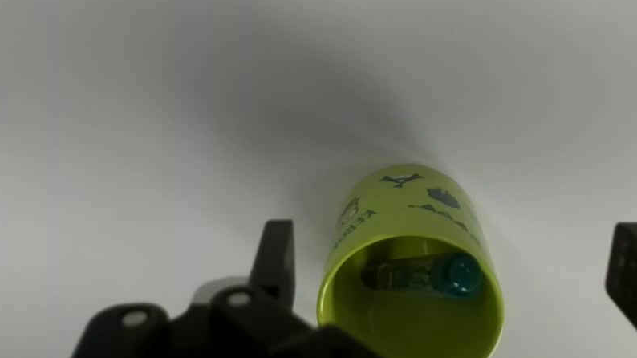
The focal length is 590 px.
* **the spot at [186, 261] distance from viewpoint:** 15.1in.
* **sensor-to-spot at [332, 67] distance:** 12.9in.
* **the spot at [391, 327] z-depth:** 12.0in.
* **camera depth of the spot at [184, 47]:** 13.2in.
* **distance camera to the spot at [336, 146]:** 13.5in.
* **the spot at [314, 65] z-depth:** 12.9in.
